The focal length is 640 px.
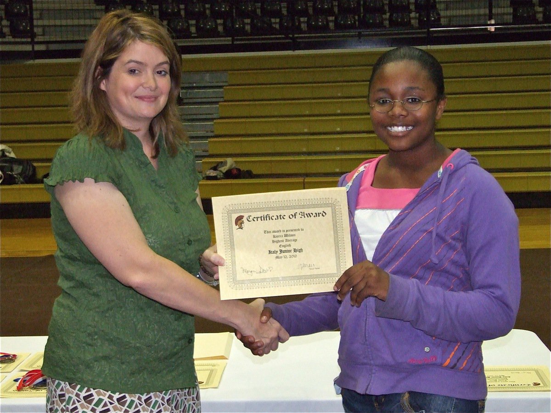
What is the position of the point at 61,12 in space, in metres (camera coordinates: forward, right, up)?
(11.33, -3.77, 3.42)

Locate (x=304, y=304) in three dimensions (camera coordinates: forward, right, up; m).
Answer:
(1.58, 0.07, -0.24)

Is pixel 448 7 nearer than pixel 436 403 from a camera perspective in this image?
No

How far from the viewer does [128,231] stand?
4.50 ft

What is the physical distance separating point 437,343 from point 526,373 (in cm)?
77

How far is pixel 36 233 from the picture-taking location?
24.2 ft

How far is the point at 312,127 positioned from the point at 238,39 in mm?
2218

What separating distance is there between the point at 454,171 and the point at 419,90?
18 centimetres

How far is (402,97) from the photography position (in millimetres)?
1345

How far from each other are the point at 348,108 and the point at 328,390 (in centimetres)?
850

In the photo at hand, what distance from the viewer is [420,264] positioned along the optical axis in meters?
1.31

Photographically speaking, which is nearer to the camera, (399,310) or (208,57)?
(399,310)

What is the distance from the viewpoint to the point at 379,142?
926 centimetres

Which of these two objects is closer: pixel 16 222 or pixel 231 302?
pixel 231 302

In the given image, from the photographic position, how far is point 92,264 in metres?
1.42

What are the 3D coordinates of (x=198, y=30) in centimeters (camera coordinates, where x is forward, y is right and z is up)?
(1044, -126, 287)

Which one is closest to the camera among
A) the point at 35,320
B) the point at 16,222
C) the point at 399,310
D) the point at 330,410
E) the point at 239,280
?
the point at 399,310

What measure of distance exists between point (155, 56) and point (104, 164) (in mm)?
301

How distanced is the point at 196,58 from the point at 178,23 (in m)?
0.77

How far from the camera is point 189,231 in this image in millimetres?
1500

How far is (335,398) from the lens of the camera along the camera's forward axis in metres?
1.75

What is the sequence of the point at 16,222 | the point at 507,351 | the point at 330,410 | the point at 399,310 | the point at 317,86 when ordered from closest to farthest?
the point at 399,310 → the point at 330,410 → the point at 507,351 → the point at 16,222 → the point at 317,86

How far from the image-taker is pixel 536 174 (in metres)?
8.09
